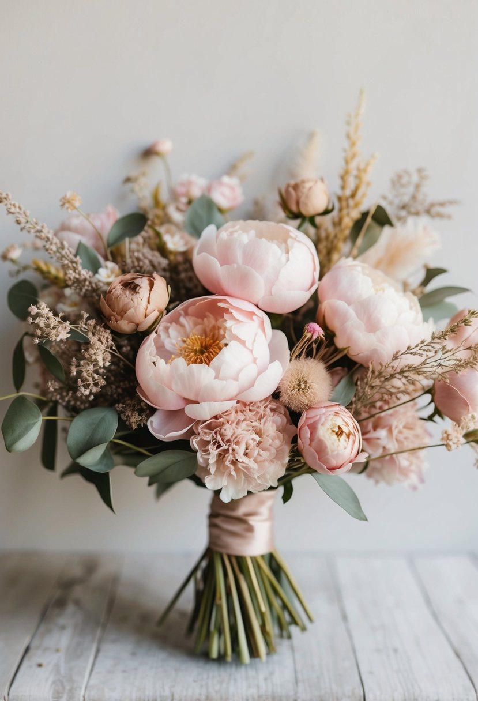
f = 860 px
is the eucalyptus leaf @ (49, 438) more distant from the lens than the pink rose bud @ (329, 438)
yes
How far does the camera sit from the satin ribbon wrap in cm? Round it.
72 cm
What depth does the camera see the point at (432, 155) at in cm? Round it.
81 cm
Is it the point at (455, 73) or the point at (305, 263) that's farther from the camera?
the point at (455, 73)
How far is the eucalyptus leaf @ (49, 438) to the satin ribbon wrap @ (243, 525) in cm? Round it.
19 cm
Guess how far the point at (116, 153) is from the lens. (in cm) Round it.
80 cm
